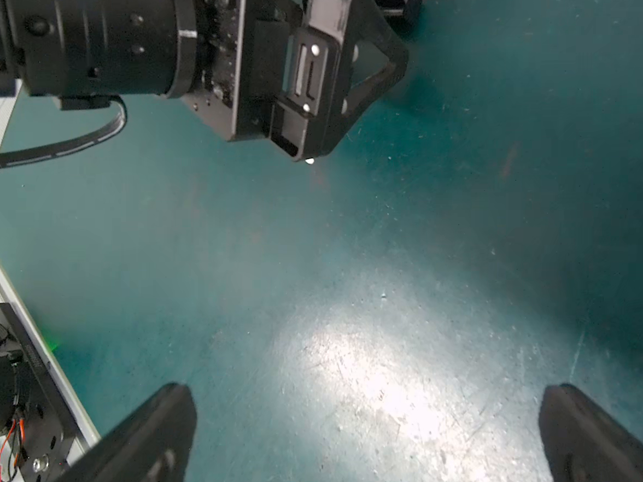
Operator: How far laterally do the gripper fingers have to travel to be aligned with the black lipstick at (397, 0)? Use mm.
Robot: From here, 20 millimeters to the right.
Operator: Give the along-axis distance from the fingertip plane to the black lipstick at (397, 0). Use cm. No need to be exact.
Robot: Still 17 centimeters.
